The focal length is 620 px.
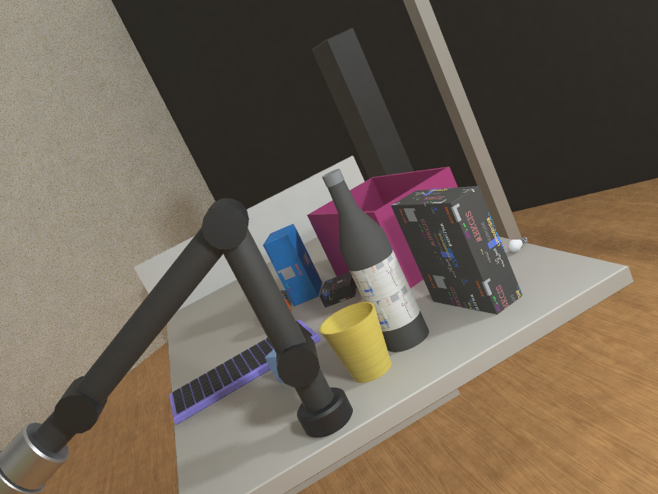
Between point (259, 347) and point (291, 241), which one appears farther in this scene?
point (291, 241)

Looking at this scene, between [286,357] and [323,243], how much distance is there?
2.109 ft

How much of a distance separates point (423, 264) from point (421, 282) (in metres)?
0.16

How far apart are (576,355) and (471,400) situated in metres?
0.38

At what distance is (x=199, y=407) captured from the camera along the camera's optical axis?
44.25 inches

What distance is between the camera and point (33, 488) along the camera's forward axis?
85.4cm

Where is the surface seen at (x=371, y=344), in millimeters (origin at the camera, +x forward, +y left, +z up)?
(929, -63, -145)

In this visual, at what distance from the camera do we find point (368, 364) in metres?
0.94

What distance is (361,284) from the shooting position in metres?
0.97

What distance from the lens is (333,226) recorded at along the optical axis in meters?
1.36

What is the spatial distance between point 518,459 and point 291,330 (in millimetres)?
1200

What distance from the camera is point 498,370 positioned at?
2223 millimetres

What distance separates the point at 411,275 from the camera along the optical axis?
4.019 feet

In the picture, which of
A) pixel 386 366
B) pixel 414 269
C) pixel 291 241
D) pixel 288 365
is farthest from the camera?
pixel 291 241

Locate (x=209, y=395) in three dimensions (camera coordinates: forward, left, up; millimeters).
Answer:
(1137, 218, -270)

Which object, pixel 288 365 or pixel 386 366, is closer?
pixel 288 365

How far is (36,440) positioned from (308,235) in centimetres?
120.1

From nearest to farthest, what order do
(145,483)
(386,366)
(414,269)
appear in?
(386,366) < (414,269) < (145,483)

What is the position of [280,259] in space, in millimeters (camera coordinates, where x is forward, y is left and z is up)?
(1407, 108, -29)

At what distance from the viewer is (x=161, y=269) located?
6.108ft

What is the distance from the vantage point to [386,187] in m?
1.48

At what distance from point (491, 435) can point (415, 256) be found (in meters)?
1.05
